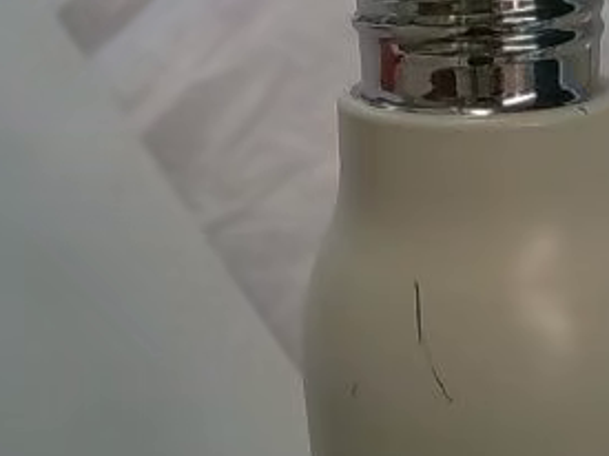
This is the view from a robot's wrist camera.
Tell me the distance from the viewpoint to point [472, 18]. In cm, please. No need to be exact. Don't use digits. Answer: Thirteen centimetres.
What is the distance between the camera and point [136, 454], in cm? No need to be exact. Don't use digits. Answer: Thirty-nine centimetres.
Give the depth of point [424, 246] relative to the camera. In cm, please. No need to be exact. Don't use digits. Answer: Thirteen centimetres.
Depth ordering question: point [105, 264] in front of point [337, 313] relative to the camera? Answer yes or no. Answer: No.
Please tell me the depth of point [40, 313] as seen from the camera. In cm, please. No need to be exact. Don't use digits. Answer: Forty-one centimetres.
